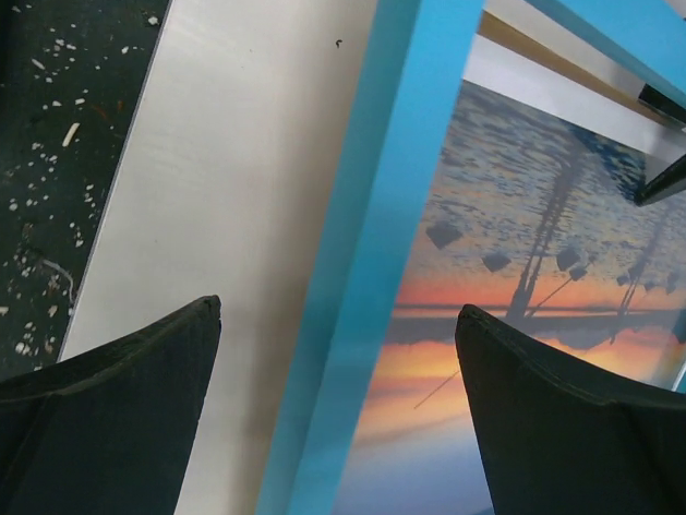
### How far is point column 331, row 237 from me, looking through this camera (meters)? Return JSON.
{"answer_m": 0.132}

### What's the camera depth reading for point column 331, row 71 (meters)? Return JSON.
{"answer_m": 0.160}

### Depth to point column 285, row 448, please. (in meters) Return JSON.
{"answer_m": 0.148}

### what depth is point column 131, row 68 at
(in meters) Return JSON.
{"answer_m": 0.138}

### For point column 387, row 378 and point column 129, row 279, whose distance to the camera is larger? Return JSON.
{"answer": "point column 387, row 378"}

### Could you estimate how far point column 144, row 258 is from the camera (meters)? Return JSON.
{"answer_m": 0.144}

